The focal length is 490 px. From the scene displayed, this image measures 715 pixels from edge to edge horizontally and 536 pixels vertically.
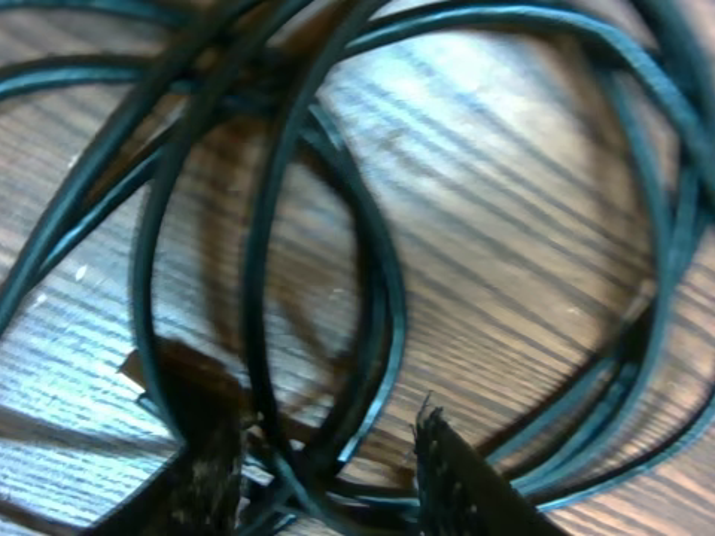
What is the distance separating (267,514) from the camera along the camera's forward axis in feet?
0.397

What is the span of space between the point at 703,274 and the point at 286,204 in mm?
106

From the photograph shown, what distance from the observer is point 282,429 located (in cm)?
11.5

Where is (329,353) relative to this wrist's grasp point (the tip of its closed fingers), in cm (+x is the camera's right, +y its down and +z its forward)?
(-0.1, -1.4, 1.8)

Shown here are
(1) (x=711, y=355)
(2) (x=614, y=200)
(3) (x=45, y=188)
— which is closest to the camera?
(3) (x=45, y=188)

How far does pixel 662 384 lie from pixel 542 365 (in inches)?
1.46

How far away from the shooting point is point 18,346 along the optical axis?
0.328ft

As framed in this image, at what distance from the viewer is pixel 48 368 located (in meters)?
0.103

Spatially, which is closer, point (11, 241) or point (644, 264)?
point (11, 241)

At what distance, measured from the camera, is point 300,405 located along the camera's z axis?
11.6cm

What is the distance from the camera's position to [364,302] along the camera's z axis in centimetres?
11.1

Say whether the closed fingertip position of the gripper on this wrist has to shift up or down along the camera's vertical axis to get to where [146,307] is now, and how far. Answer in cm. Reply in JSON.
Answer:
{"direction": "up", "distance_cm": 2.6}

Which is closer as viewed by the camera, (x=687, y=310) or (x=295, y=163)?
(x=295, y=163)

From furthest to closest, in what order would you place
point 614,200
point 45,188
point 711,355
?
1. point 711,355
2. point 614,200
3. point 45,188

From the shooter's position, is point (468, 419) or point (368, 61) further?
point (468, 419)

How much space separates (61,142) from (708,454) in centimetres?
18.7

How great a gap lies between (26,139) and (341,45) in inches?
2.44

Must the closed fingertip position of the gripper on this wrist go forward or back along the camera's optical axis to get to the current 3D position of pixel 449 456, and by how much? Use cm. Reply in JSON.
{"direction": "back", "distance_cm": 2.0}

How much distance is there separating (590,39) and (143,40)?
0.086 metres

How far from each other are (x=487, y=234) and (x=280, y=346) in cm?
5.3

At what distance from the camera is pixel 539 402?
0.421 feet

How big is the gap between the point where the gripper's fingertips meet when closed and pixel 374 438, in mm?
31

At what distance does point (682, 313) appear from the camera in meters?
0.127

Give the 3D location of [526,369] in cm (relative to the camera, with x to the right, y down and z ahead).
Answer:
(4.3, 2.6, 12.4)

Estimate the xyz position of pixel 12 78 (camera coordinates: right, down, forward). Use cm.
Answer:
(-6.1, -3.4, 8.3)

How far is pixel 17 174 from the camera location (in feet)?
0.293

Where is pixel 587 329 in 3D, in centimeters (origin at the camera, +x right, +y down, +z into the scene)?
(5.8, 1.6, 12.4)
